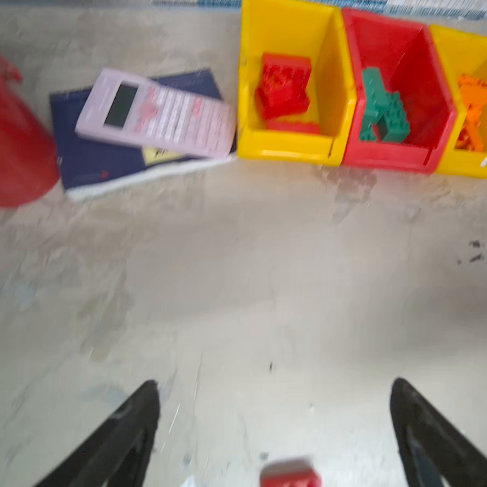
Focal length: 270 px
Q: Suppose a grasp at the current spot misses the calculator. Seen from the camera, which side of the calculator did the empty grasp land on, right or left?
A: Right
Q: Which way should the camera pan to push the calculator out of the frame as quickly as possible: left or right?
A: Right
